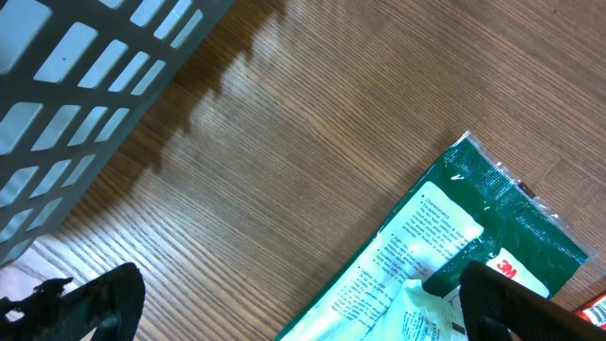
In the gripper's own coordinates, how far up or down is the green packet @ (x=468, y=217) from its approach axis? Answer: 5.5 cm down
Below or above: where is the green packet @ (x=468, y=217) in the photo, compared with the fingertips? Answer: above
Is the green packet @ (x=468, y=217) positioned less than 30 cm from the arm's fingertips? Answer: yep
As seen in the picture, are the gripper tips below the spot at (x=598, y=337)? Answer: nope
